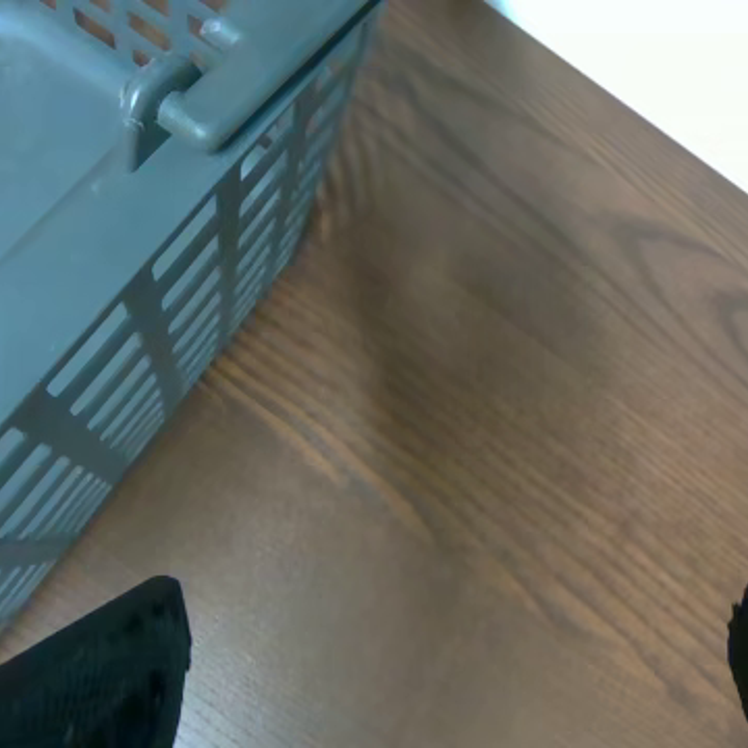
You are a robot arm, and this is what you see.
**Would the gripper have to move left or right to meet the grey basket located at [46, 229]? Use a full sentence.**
With the gripper as reference, the grey basket located at [46, 229] sits to the left.

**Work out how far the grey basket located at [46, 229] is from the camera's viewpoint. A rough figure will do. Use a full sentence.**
The grey basket located at [46, 229] lies at roughly 10 cm from the camera.

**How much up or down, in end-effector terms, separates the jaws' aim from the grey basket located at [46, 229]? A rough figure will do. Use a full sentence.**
In the gripper frame, the vertical correction needed to align with the grey basket located at [46, 229] is 5 cm up.

